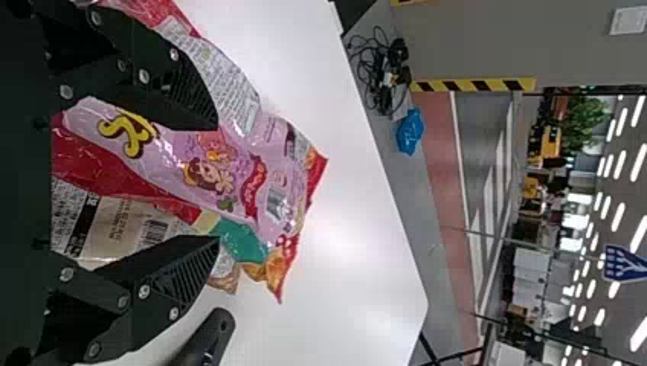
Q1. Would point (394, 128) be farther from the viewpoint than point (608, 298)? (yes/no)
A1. no

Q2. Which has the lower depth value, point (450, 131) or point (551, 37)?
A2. That would be point (551, 37).

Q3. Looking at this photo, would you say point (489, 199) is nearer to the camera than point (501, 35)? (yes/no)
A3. no

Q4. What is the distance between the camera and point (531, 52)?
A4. 1.85 m or so.

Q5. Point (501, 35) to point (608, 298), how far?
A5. Just about 8.23 m.

